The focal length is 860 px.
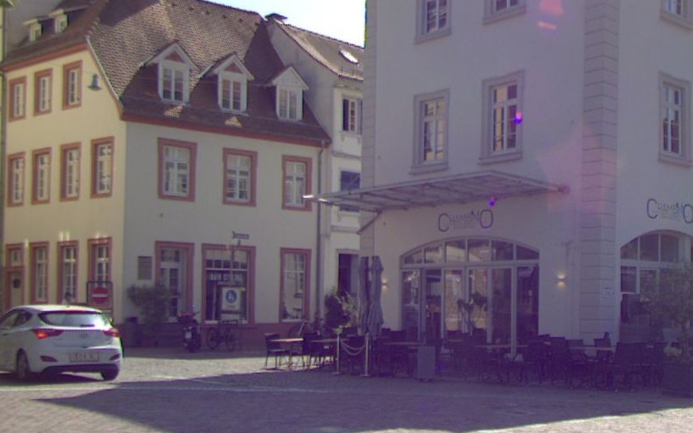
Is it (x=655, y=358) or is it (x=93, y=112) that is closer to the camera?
(x=655, y=358)

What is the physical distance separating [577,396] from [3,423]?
8.23 meters

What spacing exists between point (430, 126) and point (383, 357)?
740 centimetres

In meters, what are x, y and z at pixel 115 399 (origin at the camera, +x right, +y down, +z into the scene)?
(-3.20, 2.49, 12.47)

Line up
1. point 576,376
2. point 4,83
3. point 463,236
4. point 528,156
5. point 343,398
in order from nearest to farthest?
point 343,398 → point 576,376 → point 528,156 → point 463,236 → point 4,83

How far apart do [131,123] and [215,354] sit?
8554mm

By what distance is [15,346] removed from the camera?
17.2 m

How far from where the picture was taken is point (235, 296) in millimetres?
29349

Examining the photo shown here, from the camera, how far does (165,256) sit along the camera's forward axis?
3712 cm

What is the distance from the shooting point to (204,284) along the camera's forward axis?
31.7m

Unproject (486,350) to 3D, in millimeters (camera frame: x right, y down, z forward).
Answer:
(3202, 2930, 19272)

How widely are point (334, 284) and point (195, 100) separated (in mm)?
8337

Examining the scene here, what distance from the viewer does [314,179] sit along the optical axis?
3427 centimetres

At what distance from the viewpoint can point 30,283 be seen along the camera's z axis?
34.1 meters

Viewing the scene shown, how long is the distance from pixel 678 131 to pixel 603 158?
369 centimetres

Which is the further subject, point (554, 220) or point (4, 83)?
point (4, 83)

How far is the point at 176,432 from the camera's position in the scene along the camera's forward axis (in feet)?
31.3

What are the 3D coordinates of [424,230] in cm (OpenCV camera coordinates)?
(214, 37, 2305)

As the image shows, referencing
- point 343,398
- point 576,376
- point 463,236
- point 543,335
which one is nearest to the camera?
point 343,398

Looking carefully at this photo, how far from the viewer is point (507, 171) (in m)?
18.0

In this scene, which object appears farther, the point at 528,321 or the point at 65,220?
the point at 65,220

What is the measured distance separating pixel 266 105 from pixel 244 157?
2279 mm

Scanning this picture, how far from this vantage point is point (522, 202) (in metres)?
20.3
